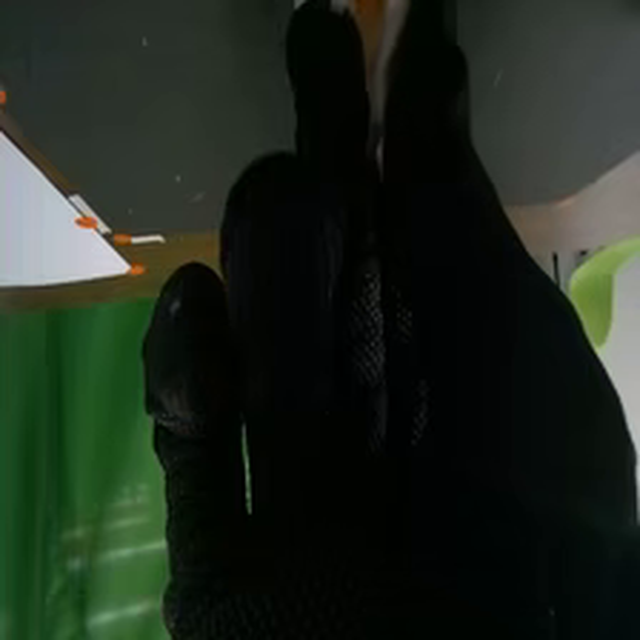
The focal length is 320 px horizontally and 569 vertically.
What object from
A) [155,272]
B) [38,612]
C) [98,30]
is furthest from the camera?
[38,612]

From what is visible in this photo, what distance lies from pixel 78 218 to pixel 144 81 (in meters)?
0.119

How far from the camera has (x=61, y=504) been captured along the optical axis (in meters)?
1.096

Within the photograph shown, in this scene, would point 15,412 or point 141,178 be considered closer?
point 141,178

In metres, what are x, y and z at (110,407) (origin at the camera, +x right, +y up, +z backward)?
(-0.771, -0.182, -1.159)

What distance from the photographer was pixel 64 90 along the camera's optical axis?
0.141 m

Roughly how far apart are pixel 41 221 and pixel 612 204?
1.698 ft

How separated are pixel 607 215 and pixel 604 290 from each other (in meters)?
2.673

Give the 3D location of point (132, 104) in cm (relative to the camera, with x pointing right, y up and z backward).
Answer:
(-9.1, 5.8, -15.3)

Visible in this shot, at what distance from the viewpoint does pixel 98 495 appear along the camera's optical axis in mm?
1127

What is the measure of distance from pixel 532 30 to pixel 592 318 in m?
2.948

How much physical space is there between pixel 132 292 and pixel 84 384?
41.06 inches

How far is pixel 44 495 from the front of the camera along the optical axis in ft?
3.541

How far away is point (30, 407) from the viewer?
108.4cm

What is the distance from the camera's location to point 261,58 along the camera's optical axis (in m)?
0.144

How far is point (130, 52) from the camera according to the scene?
132 mm

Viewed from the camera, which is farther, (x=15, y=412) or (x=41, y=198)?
(x=15, y=412)

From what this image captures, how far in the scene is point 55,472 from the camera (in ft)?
3.611

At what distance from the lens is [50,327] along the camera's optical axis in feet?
3.723

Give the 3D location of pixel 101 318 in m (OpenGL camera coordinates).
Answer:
(-0.810, -0.001, -1.171)

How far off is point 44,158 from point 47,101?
0.037 m

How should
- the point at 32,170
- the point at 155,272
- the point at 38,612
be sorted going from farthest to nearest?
the point at 38,612 > the point at 155,272 > the point at 32,170
